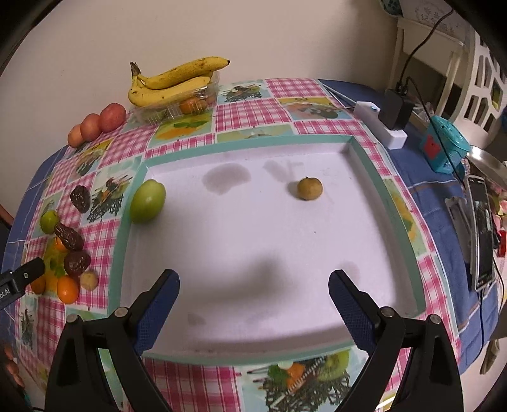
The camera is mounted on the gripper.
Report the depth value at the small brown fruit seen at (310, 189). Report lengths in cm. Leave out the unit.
18.9

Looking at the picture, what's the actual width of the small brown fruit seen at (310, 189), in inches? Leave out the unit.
1.1

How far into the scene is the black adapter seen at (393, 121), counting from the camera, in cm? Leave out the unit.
22.3

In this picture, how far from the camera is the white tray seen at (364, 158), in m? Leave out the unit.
0.204

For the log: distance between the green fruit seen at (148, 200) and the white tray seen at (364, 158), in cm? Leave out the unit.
25.6

